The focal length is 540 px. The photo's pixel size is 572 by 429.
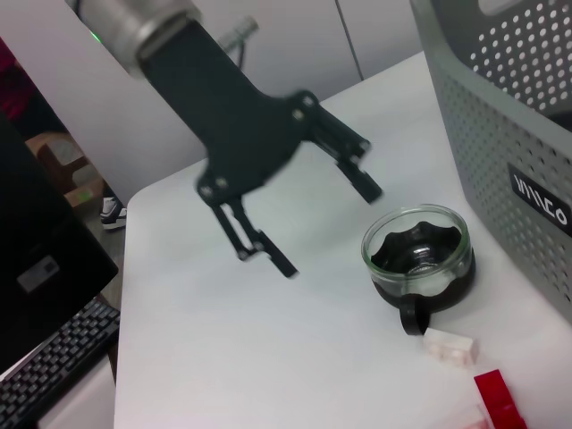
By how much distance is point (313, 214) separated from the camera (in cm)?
52.7

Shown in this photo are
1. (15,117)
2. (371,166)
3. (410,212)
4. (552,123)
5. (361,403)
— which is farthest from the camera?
(15,117)

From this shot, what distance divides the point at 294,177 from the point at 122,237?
1.626m

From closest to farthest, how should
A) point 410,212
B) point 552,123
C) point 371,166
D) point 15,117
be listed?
point 552,123, point 410,212, point 371,166, point 15,117

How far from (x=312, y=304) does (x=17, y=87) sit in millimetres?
2016

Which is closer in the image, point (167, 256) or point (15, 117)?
point (167, 256)

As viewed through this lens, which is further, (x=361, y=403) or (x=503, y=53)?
(x=503, y=53)

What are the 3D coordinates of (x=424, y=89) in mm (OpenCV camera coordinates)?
(154, -148, 629)

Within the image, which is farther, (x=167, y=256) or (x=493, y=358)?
(x=167, y=256)

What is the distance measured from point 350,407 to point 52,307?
0.520 meters

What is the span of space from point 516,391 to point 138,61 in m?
0.289

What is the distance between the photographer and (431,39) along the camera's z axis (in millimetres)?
327

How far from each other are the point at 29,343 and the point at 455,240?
1.948 feet

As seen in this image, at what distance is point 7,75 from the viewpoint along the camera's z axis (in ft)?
6.660

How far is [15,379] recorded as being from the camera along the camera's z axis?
796mm

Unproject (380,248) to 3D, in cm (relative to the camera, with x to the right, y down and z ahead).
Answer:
(6.8, 2.4, 41.6)

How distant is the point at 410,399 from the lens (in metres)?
0.338

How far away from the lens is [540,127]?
247 mm

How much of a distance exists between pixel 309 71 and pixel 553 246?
50.3 centimetres

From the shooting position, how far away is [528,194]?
11.71 inches

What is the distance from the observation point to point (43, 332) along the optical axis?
73.6 cm

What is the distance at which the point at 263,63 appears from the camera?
717 mm

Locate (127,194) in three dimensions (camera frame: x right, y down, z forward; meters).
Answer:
(-0.237, -0.034, 0.784)
